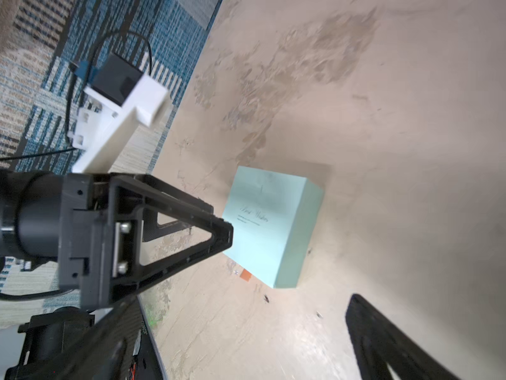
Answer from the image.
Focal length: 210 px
- Do you know how wide the larger mint-green box is? Tell me briefly.
- Somewhere near 10.0 centimetres.
